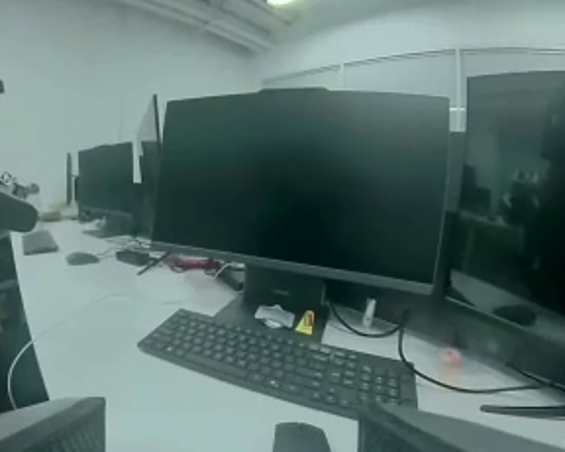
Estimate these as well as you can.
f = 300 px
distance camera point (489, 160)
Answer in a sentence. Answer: From the viewpoint of this photo, point (489, 160) is 410 millimetres away.
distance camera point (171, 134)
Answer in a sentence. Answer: From the viewpoint of this photo, point (171, 134) is 584 millimetres away.
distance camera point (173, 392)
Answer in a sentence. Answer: From the viewpoint of this photo, point (173, 392) is 334 millimetres away.
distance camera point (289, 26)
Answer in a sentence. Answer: From the viewpoint of this photo, point (289, 26) is 3557 millimetres away.
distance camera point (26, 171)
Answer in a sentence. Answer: From the viewpoint of this photo, point (26, 171) is 2051 millimetres away.
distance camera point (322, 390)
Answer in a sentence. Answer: From the viewpoint of this photo, point (322, 390) is 362 millimetres away.
